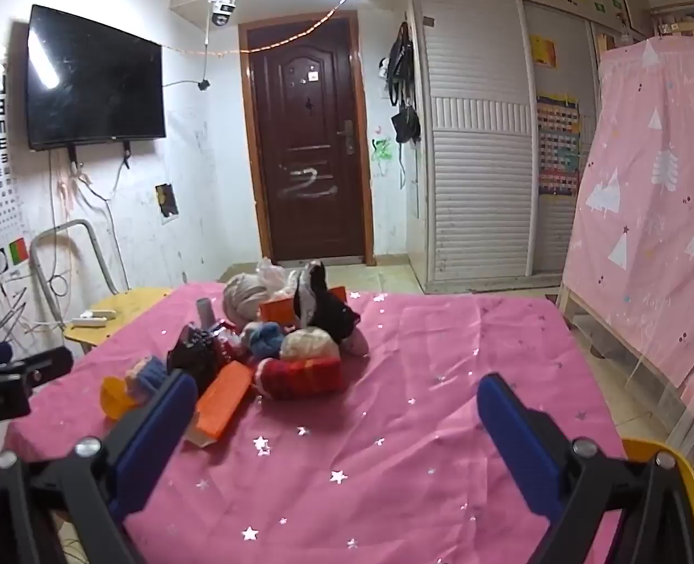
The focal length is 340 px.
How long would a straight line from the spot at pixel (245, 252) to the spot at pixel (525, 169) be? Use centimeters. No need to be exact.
220 cm

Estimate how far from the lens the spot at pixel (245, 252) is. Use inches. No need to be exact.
107 in

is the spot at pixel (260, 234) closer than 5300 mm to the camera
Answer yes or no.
yes

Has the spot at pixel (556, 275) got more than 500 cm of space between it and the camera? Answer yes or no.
no

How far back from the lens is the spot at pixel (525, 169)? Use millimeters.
1840 mm

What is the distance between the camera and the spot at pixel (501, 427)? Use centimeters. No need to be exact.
9 cm

